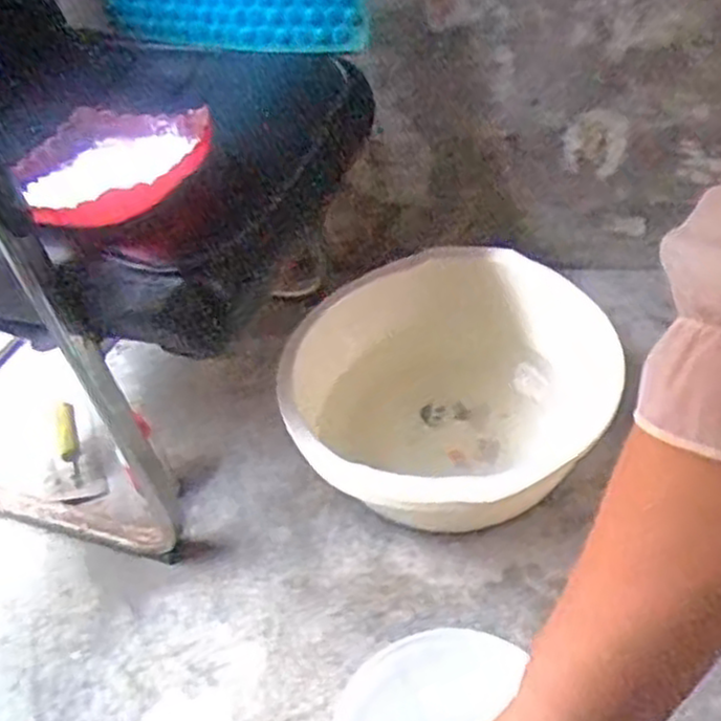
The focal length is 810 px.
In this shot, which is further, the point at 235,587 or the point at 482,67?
the point at 482,67

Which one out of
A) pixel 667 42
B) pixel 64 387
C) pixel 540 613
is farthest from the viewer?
pixel 64 387

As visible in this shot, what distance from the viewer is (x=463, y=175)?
125.4 cm

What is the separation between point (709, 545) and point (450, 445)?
29.94 inches

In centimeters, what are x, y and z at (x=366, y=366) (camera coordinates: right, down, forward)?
(0.8, 0.8, 108.8)

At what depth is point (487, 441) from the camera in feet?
3.51

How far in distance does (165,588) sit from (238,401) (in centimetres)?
28.5

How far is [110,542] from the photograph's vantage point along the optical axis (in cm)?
110.3

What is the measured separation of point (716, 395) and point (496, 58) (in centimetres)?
99.0

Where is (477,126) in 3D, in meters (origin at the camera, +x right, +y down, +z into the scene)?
(0.177, -0.354, 1.224)

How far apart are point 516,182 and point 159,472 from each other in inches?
27.14

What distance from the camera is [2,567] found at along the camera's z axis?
112.7 cm

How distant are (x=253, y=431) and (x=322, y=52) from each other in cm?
51.7

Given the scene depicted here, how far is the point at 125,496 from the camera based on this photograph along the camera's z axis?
1132 millimetres

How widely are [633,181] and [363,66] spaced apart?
0.47 m

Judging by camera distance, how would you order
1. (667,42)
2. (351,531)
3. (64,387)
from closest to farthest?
1. (351,531)
2. (667,42)
3. (64,387)

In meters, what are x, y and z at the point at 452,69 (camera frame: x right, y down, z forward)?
(0.132, -0.420, 1.169)

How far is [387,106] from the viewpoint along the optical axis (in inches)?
44.68

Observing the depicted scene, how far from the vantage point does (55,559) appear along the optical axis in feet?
3.63

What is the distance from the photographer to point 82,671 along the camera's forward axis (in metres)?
0.98

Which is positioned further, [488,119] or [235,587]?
[488,119]

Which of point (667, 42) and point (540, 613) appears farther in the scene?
point (667, 42)

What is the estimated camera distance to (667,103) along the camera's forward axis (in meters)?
1.18
